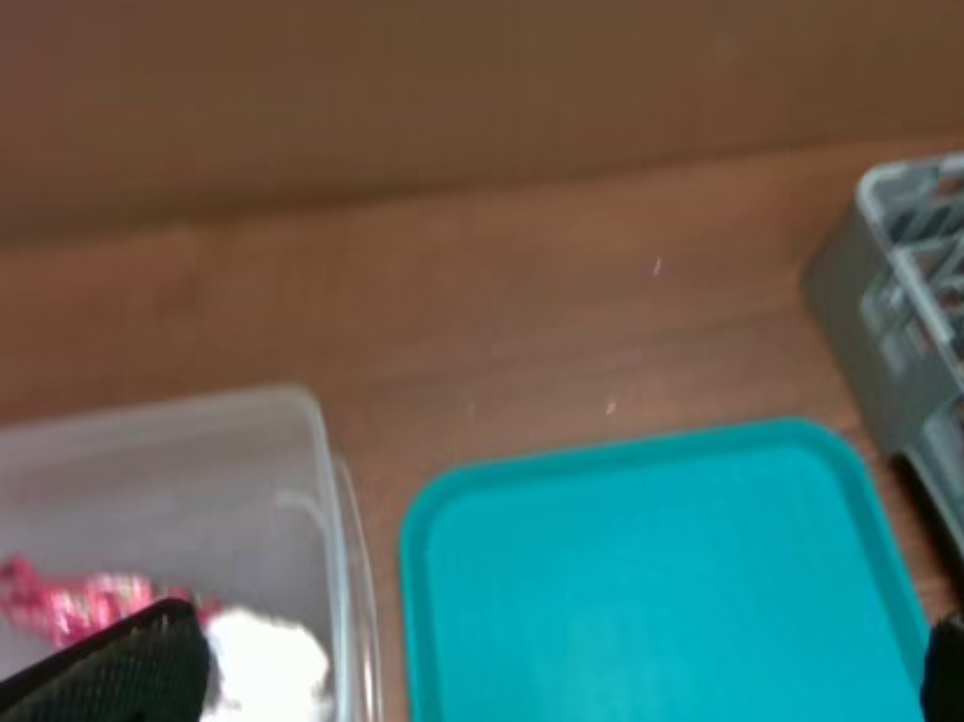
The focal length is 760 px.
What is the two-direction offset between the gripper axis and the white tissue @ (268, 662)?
Aligning the claw with the white tissue @ (268, 662) in the end effector's frame takes 15.9 centimetres to the left and 24.0 centimetres down.

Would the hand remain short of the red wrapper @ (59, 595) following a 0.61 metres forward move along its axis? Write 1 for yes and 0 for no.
0

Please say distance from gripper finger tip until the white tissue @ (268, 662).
Right now, the white tissue @ (268, 662) is 36.3 centimetres from the gripper tips.

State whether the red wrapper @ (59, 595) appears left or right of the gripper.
To grasp the red wrapper @ (59, 595), the jaws have to slide left.

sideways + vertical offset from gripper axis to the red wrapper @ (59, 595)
In the gripper's own frame, pointing the fingers straight at the red wrapper @ (59, 595) calls for a shift of 28.1 centimetres to the left and 21.8 centimetres down.

